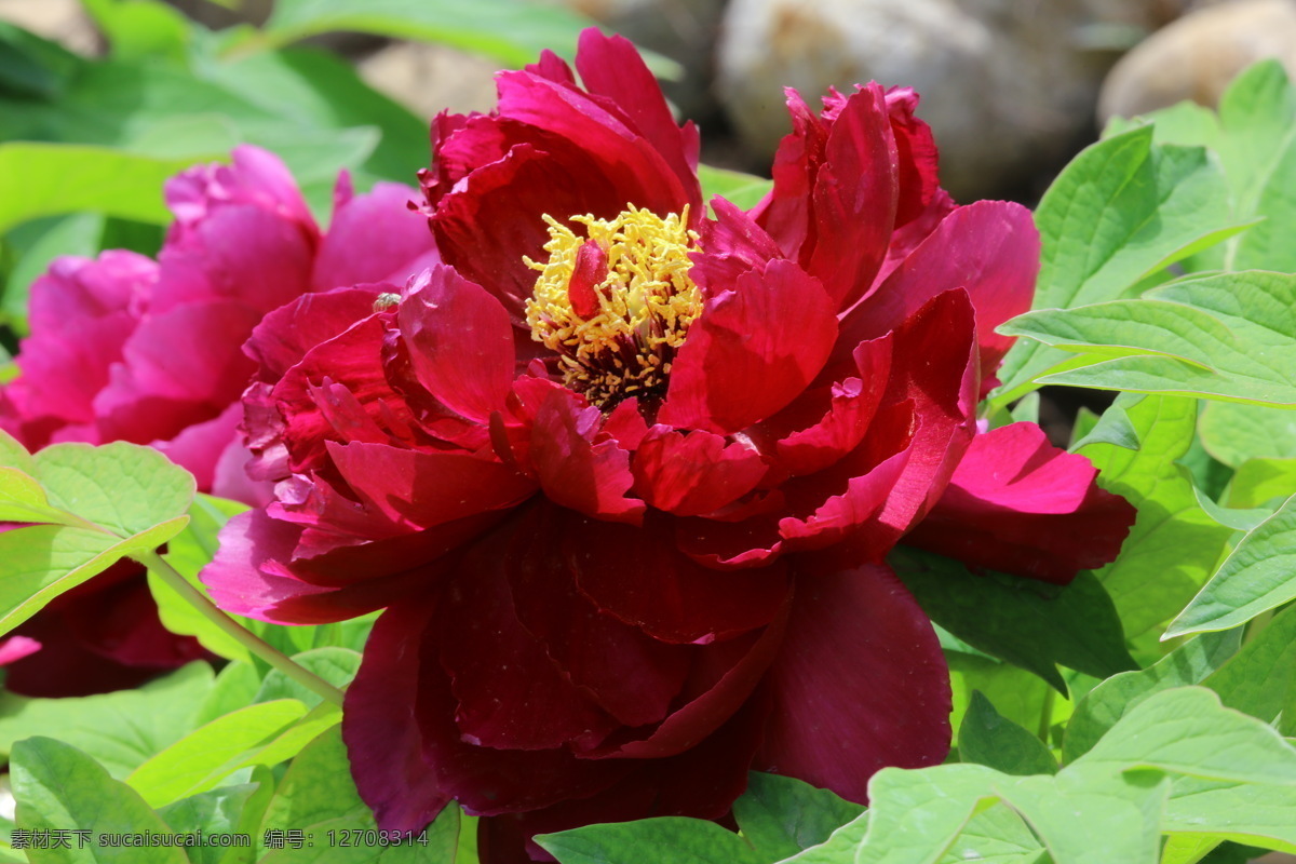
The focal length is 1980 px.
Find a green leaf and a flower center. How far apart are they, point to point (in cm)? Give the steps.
Green leaf: at (1116, 232), depth ~ 42.9 cm
Flower center: at (615, 300), depth ~ 41.0 cm
Offset in the image plane ~ 10.9 cm
Depth offset = 42.9 - 41.0 = 1.9 cm
Straight-line distance = sqrt(offset in the image plane**2 + depth offset**2) = sqrt(10.9**2 + 1.9**2) = 11.1 cm
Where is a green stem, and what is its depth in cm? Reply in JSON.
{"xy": [240, 630], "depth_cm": 40.1}
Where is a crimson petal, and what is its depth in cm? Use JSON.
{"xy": [855, 683], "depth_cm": 36.2}
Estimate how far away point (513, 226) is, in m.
0.426
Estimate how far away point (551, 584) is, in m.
0.374
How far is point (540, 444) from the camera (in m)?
0.359
